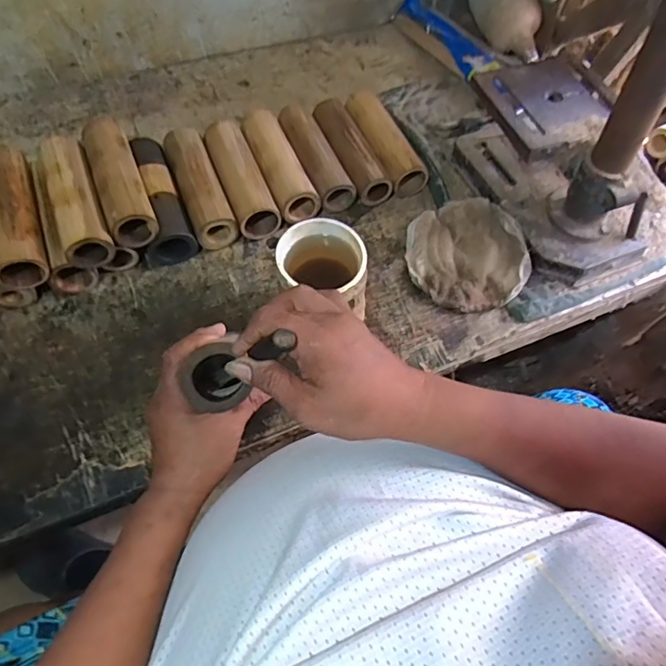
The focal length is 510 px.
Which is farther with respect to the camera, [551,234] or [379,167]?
[379,167]

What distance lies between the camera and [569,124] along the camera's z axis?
617 millimetres

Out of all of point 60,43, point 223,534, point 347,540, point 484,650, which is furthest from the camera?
point 60,43

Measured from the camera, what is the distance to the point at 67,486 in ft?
1.807

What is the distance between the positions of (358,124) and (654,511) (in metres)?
0.642

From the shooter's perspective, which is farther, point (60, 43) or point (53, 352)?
point (60, 43)

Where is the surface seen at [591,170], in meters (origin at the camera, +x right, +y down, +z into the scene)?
(0.302, -0.189, 0.580)

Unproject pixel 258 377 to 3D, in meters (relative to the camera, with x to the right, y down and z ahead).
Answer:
(-0.049, 0.030, 0.349)

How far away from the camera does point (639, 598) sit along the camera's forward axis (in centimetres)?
23.5

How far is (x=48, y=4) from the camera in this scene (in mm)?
769

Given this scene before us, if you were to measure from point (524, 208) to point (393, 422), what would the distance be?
1.487 ft

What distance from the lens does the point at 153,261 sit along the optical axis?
68.2cm

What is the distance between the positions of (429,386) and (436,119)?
1.980 feet

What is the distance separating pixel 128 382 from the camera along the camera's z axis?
607mm

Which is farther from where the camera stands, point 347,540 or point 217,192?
point 217,192

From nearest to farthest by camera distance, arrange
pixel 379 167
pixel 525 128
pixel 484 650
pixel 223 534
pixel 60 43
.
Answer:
pixel 484 650, pixel 223 534, pixel 525 128, pixel 379 167, pixel 60 43

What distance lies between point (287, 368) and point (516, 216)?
45.6 cm

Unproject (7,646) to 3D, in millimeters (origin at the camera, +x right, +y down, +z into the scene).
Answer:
(-305, 297, 505)

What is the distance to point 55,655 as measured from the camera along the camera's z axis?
0.346 meters

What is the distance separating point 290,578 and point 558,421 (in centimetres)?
20.5

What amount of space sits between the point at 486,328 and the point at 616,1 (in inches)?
20.89

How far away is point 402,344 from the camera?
0.623 meters

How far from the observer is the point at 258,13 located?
0.889 m
